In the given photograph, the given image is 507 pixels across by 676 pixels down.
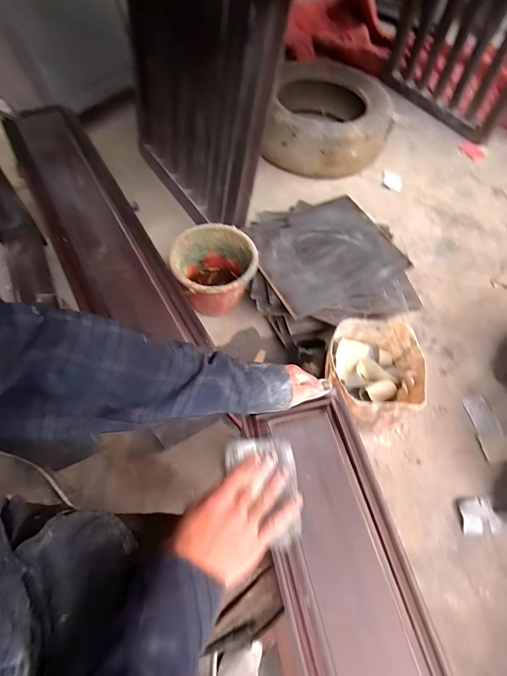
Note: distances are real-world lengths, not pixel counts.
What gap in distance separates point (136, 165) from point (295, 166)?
572mm

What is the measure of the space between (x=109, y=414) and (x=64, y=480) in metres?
0.493

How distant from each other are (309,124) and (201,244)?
604 mm

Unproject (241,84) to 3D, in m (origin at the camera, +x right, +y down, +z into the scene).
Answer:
(-0.025, -0.528, 0.707)

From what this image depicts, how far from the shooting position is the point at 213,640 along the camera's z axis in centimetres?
40.7

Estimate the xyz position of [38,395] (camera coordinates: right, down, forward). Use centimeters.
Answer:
(-20.8, 5.6, 32.8)

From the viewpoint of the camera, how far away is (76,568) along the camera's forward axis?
41.1 centimetres

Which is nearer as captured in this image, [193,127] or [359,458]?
[359,458]

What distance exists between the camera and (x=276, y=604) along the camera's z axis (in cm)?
42.6

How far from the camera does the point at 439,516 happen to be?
770 mm

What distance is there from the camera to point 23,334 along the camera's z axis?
0.292 meters

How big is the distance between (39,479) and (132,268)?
20.34 inches

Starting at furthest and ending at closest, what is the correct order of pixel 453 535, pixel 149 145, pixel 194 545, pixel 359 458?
pixel 149 145, pixel 453 535, pixel 359 458, pixel 194 545

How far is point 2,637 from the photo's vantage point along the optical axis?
0.254 metres

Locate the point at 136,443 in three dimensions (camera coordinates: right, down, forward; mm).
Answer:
(-271, 245, 790)

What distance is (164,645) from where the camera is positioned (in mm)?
275

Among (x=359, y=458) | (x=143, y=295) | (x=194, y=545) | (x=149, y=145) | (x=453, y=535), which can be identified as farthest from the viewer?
(x=149, y=145)

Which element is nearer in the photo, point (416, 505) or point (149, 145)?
point (416, 505)

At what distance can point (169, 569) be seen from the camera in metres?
0.324

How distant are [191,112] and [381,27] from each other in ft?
6.558

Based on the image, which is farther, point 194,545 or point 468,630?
point 468,630

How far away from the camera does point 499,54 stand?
1.362 meters

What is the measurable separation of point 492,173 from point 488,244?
40.3 cm
